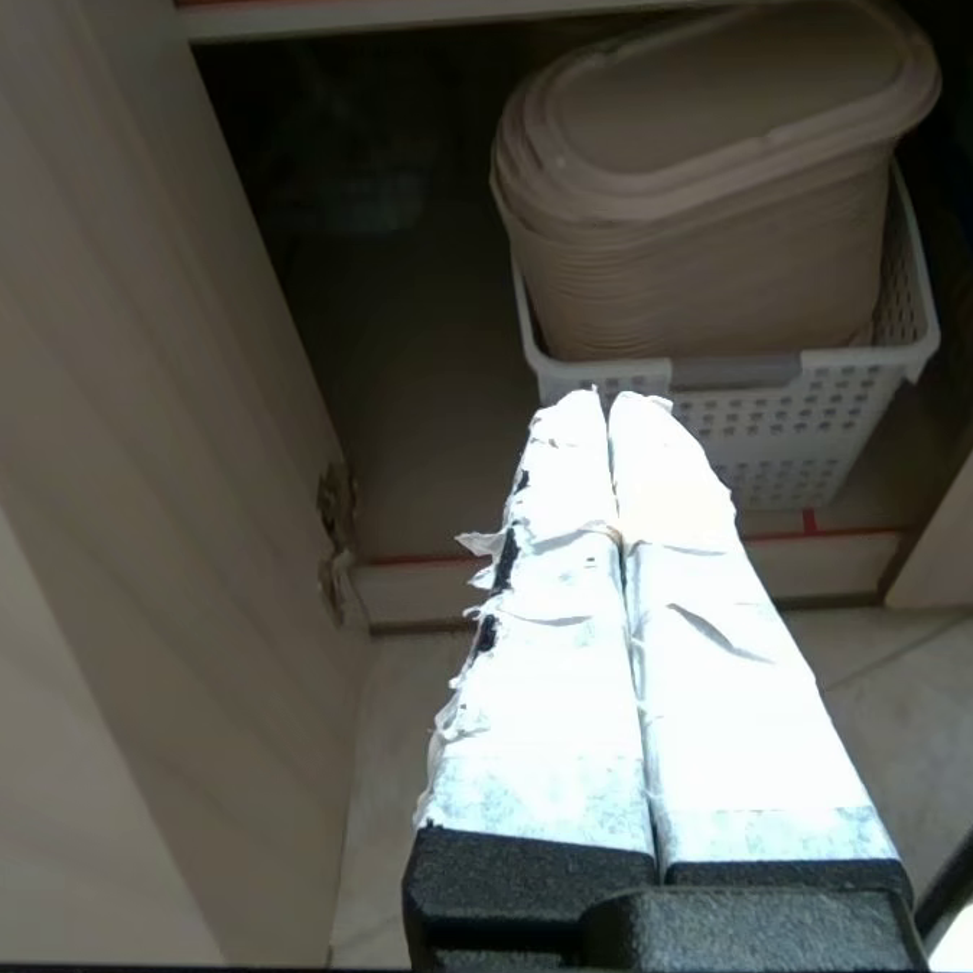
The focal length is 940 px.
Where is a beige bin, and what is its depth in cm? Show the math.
Pixel: (695, 137)
Edge pixels: (497, 201), (886, 168)
Apparent span = sqrt((886 - 497)**2 + (201 - 168)**2) = 390 px
True span ~ 22.0 cm
Distance from the camera = focal length * true span / apparent span = 940 * 22.0 / 390 = 53.0 cm
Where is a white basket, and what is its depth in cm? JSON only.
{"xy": [778, 412], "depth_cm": 61.6}
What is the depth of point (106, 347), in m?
0.340
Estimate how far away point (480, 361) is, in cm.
83.3
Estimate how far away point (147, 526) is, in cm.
37.2
